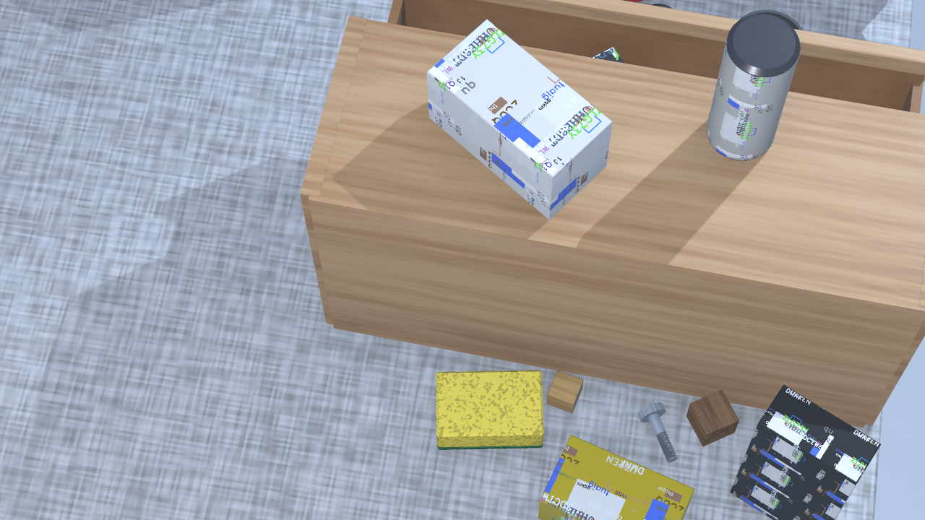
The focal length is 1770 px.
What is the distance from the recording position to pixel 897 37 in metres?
1.725

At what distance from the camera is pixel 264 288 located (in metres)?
1.618

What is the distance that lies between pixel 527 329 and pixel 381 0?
1.375ft

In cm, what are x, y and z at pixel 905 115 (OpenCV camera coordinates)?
(35.0, -11.4, 139.5)

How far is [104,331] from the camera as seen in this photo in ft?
5.254

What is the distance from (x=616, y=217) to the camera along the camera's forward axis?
4.461ft

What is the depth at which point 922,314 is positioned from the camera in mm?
1330

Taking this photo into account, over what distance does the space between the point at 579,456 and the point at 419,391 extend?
16.6 centimetres

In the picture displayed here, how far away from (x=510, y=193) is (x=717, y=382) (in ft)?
0.950

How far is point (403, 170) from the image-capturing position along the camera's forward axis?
1379 millimetres

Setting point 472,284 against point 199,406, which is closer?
point 472,284

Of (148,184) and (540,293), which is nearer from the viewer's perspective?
(540,293)

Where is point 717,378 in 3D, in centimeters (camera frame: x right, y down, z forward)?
(22.0, 10.2, 152.2)

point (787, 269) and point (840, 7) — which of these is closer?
point (787, 269)

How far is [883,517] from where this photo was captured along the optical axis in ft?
7.606

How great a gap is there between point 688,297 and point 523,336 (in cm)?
19.1

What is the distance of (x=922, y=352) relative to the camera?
241.7cm
